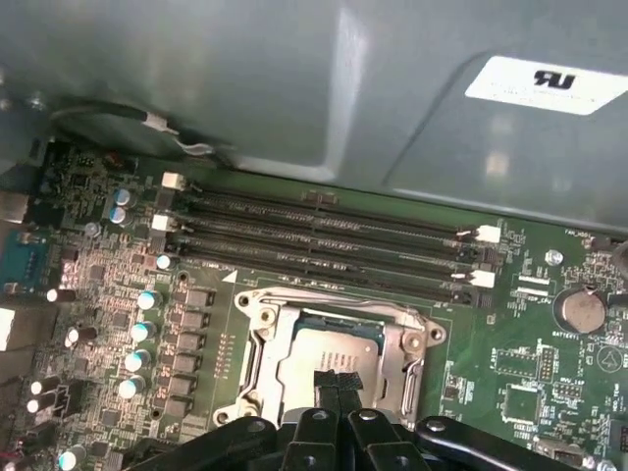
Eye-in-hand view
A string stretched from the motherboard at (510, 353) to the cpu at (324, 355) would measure 9.3 centimetres.
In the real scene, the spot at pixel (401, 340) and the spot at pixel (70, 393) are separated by 15.9 centimetres, point to point.
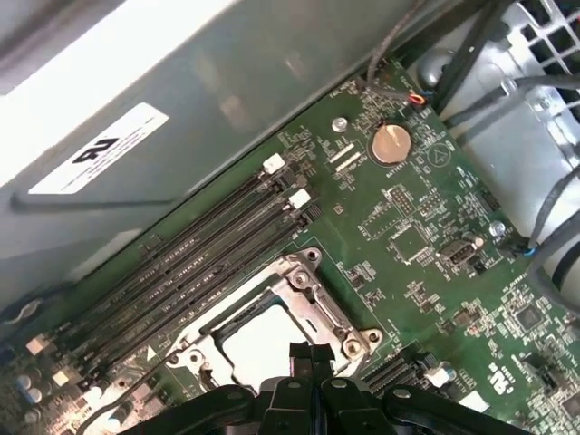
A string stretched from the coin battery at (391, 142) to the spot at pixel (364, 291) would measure 8.1 centimetres.
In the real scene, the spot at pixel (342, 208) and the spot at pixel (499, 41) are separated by 13.5 centimetres, point to point.
